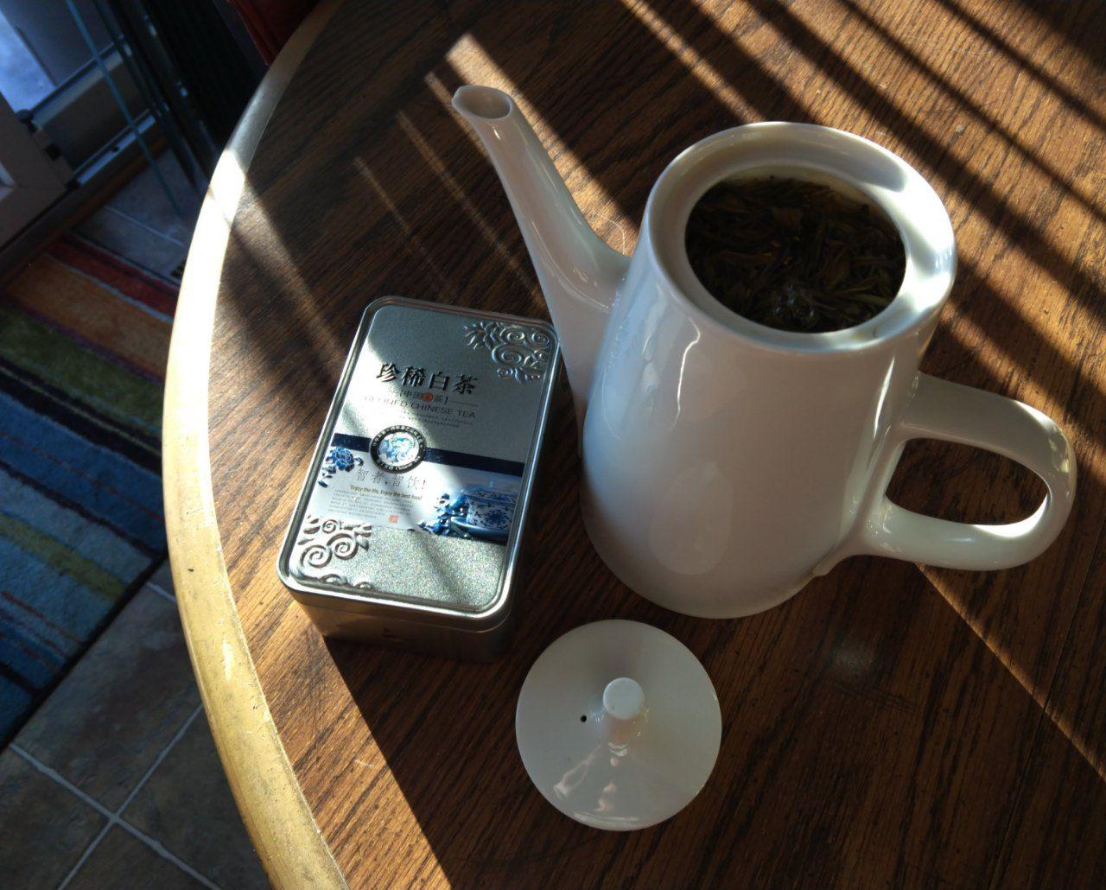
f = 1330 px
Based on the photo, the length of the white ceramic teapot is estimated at 22.3 centimetres.
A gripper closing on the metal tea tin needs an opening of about 7.8 centimetres.
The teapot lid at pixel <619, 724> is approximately 7.3 centimetres in width.
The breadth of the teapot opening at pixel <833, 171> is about 9.2 centimetres.
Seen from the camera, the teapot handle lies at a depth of 41.3 centimetres.
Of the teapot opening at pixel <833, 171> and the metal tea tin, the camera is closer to the teapot opening.
